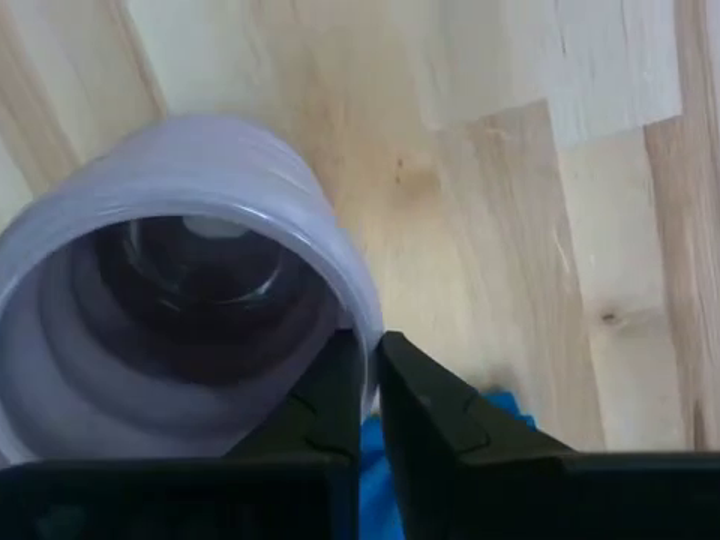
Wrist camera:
> how far is the point at x=660, y=191 from the point at x=666, y=261 in real life
(Unit: cm)
~2.9 cm.
> What is the direct line distance between the point at x=125, y=119 and the point at x=386, y=222? (Unit: cm)
~11.1 cm.
> What's the camera's distance to the point at x=660, y=191? (Unit: cm)
~19.1 cm.
> Which is at less depth: the point at x=17, y=275 or the point at x=386, y=222?
The point at x=17, y=275.
> Looking at this photo, what's the depth of the point at x=125, y=119? (Unit: cm)
~18.6 cm.
> What depth would a depth sensor at the camera report for the point at x=666, y=261? (Unit: cm)
~20.1 cm.
> Work out how far the point at x=401, y=39 is from the camera's viewpoint. (Unit: cm)
~17.4 cm.
